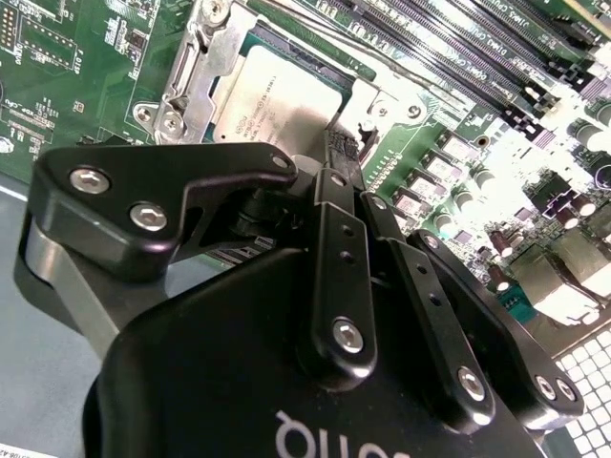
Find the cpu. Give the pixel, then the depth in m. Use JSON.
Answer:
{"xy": [278, 95], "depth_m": 0.143}

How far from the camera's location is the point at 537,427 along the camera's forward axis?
86 mm

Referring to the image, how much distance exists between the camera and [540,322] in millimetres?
190

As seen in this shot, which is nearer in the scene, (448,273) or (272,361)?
(272,361)

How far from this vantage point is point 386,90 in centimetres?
14.6

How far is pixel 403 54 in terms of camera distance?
139 millimetres

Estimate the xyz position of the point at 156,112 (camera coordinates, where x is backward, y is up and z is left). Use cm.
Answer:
(-15.6, 4.8, 6.1)

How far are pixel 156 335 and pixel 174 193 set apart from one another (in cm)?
3.4

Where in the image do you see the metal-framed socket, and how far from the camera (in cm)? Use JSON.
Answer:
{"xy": [186, 72], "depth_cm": 14.1}

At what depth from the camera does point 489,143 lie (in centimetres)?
15.8

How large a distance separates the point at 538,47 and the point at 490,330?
10.3 cm

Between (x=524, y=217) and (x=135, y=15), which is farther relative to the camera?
(x=524, y=217)

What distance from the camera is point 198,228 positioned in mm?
102

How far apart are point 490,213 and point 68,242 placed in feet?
0.555

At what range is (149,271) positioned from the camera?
0.074 metres

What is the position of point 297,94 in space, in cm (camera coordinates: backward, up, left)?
(-14.3, 5.0, 0.2)

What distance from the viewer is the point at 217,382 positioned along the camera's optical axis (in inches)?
2.34

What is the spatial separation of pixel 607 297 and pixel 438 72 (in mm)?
124

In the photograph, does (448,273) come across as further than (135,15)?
No
